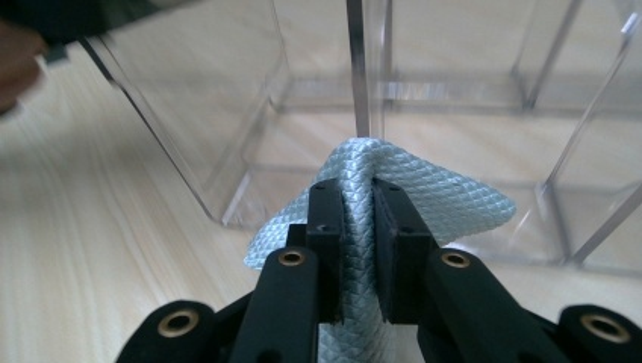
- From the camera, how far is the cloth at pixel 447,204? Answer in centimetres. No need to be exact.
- Roughly 11 centimetres from the viewpoint.
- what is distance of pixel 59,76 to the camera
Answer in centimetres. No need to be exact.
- I'd estimate 32 centimetres.
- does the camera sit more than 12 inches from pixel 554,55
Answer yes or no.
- No.
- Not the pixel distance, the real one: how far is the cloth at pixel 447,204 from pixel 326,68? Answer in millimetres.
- Best guess: 182 millimetres.
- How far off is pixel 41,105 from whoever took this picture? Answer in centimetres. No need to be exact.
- About 28 centimetres.
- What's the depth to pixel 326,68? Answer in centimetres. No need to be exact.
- Estimated at 26 centimetres.
